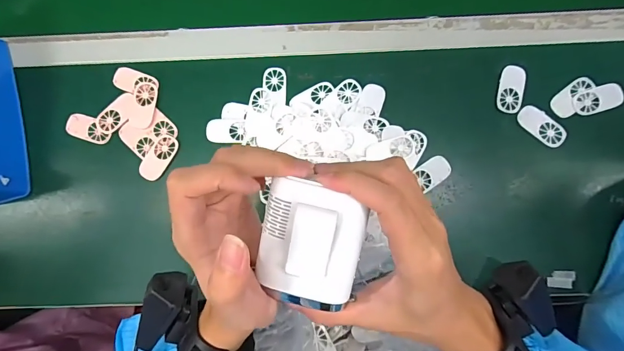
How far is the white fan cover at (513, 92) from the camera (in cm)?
44.4
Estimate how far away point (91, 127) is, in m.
0.456
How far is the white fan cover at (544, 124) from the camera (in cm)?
43.9
